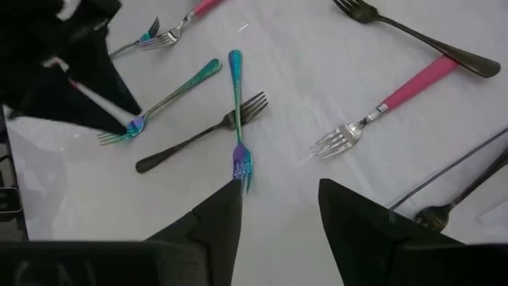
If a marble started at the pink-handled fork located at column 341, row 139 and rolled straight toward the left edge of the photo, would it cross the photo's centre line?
yes
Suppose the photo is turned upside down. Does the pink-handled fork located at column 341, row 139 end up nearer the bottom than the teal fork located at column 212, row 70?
no
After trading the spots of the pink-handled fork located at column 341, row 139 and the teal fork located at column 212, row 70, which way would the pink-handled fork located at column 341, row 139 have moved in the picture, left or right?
left
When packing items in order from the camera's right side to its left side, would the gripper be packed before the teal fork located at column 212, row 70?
yes
